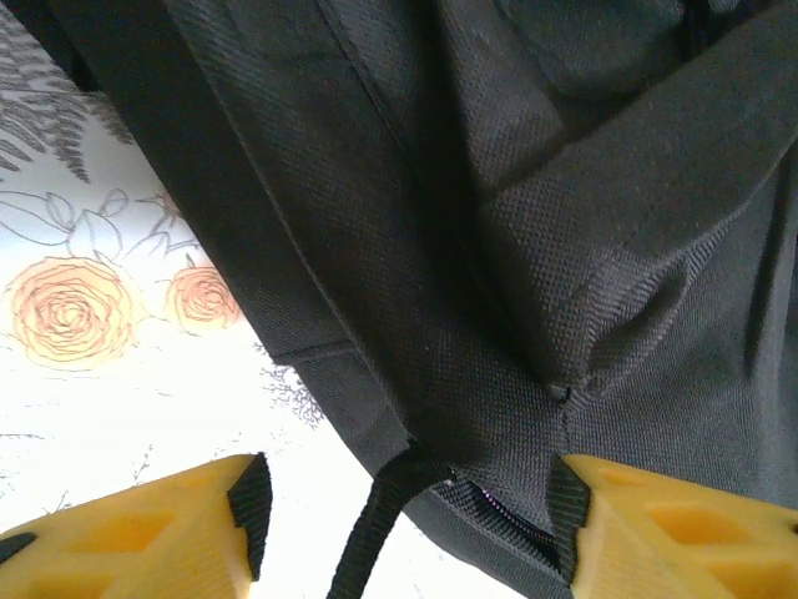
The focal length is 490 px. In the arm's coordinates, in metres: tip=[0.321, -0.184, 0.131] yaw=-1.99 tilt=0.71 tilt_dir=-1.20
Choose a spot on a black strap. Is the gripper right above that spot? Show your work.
Black strap: at (374, 537)
Where the gripper would land: (396, 469)
Offset right in the picture ≈ -0.008 m
Offset up in the picture ≈ -0.010 m
Picture right, in the arm's axes = (cos(yaw), sin(yaw)) = (cos(-1.99), sin(-1.99)) = (-0.407, -0.913)
Picture up, in the arm's axes = (-sin(yaw), cos(yaw)) = (0.913, -0.407)
Move = offset right × picture right + offset up × picture up = -0.008 × (-0.407, -0.913) + (-0.010) × (0.913, -0.407) = (-0.006, 0.011) m
Target = tip + move = (0.321, -0.184) + (-0.006, 0.011) = (0.315, -0.173) m
Length of the move = √((-0.006)² + 0.011²) = 0.013 m
Lined up (within 0.02 m)? 0.013 < 0.02, so yes
